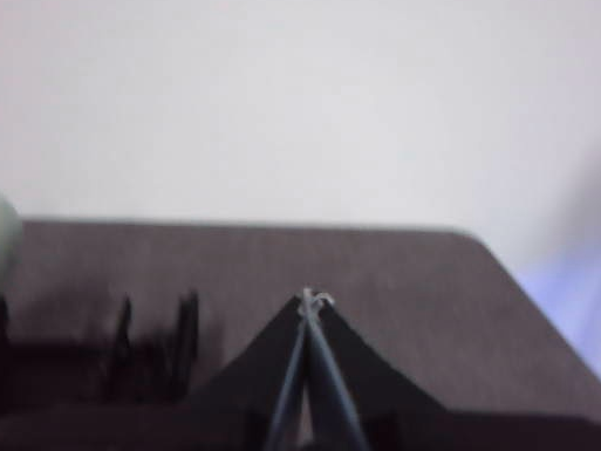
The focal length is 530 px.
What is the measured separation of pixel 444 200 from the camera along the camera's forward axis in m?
0.837

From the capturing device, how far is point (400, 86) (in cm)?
74.3

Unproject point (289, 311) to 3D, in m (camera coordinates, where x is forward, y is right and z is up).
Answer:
(0.119, -0.002, -0.019)

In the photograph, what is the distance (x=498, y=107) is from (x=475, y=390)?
1.377 ft

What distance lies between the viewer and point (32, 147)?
2.479 ft

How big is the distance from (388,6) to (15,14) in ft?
1.559

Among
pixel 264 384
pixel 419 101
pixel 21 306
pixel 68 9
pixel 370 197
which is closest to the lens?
pixel 264 384

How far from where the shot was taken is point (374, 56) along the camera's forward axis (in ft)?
2.368

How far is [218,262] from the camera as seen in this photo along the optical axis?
2.374 feet

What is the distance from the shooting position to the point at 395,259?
77.9cm

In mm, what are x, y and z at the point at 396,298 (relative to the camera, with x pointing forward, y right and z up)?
(688, 125, -94)

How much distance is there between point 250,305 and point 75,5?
436mm

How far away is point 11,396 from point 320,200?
49.2cm

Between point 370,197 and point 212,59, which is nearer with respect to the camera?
point 212,59

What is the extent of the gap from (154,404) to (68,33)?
48.8 centimetres

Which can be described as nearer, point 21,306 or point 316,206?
point 21,306

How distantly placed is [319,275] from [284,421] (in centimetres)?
62.5

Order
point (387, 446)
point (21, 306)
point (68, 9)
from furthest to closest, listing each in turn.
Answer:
1. point (68, 9)
2. point (21, 306)
3. point (387, 446)

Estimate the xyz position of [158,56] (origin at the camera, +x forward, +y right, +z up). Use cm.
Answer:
(70.6, -19.0, 22.7)

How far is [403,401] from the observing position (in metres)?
0.084

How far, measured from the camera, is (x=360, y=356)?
98 mm

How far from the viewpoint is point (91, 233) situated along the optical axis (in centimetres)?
76.5
